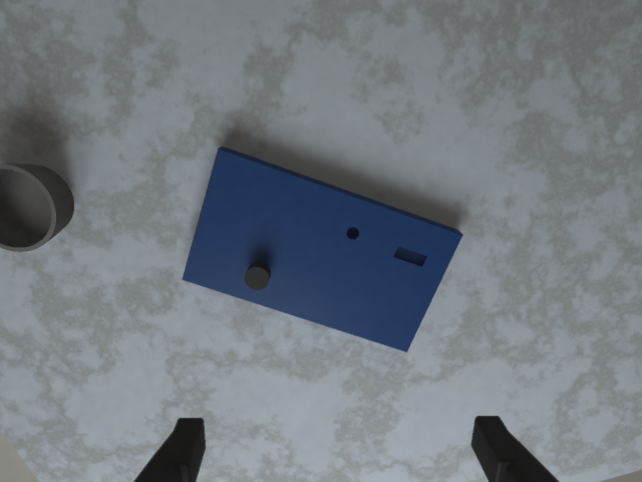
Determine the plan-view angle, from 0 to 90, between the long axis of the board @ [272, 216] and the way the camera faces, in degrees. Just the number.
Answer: 73
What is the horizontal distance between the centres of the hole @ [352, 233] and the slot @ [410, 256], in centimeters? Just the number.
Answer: 3.3
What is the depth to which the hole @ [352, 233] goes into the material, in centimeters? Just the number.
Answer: 0.6
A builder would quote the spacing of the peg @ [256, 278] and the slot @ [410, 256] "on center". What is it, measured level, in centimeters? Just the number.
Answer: 7.9
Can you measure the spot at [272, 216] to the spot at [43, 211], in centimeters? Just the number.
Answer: 11.9
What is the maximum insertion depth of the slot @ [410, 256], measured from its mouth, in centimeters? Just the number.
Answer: 0.3
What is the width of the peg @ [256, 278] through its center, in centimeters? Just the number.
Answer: 1.3
